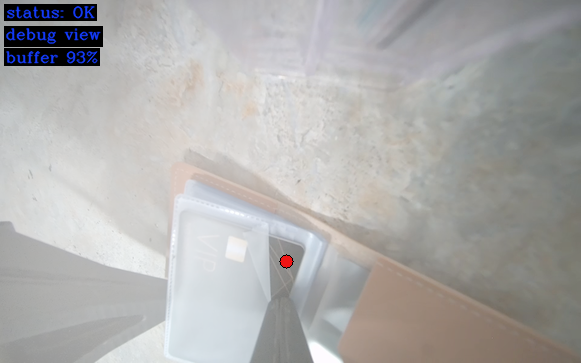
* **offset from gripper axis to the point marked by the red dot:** 4 mm right; 20 mm up.
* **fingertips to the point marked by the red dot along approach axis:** 9 mm.
